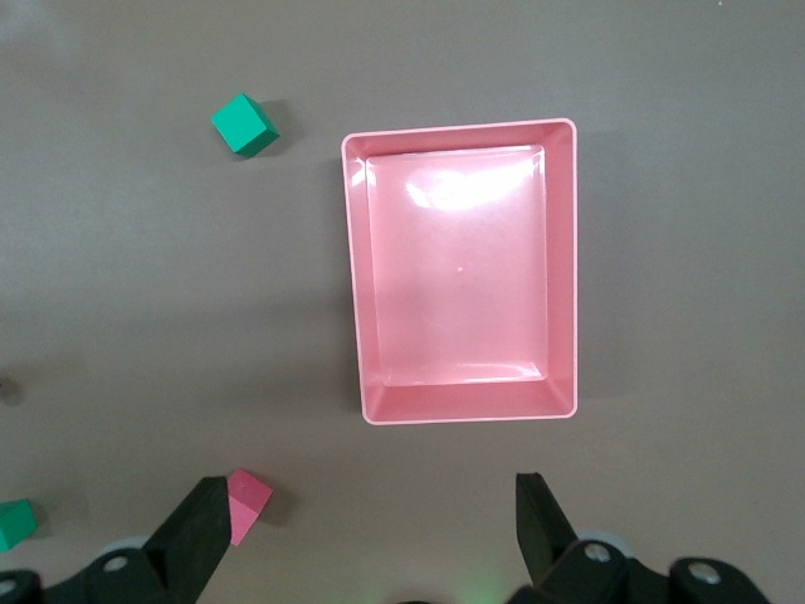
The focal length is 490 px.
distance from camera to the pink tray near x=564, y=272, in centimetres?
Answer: Roughly 54.5 cm
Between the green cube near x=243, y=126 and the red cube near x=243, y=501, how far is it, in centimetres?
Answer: Roughly 47.3 cm
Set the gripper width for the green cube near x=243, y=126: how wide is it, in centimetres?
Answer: Roughly 5.7 cm
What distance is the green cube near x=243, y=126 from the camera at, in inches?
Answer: Roughly 21.9 in
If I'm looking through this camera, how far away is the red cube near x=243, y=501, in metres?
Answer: Roughly 0.639 m
